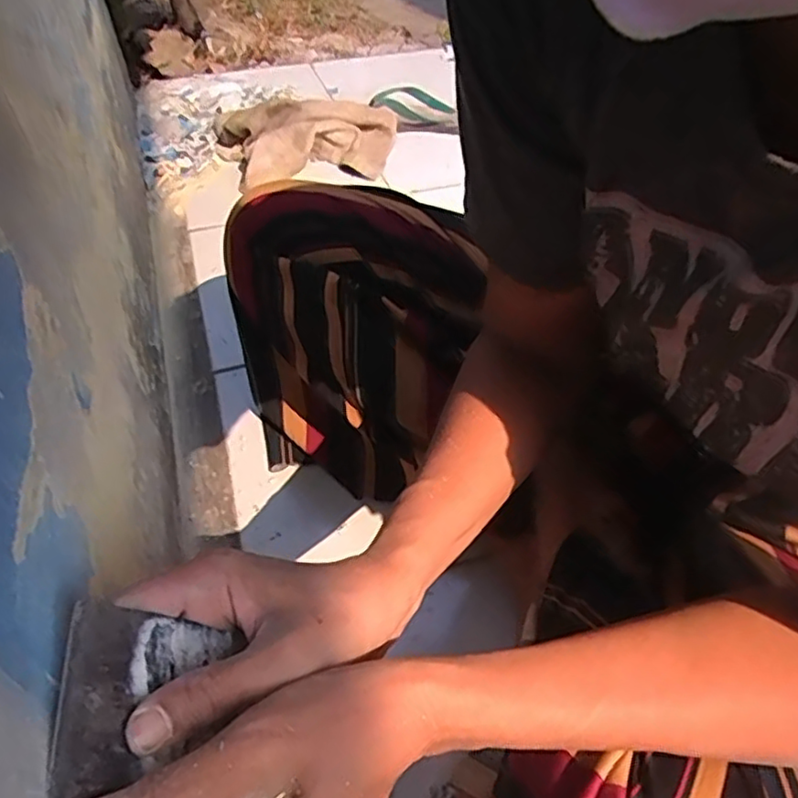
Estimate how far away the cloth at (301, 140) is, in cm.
104.5
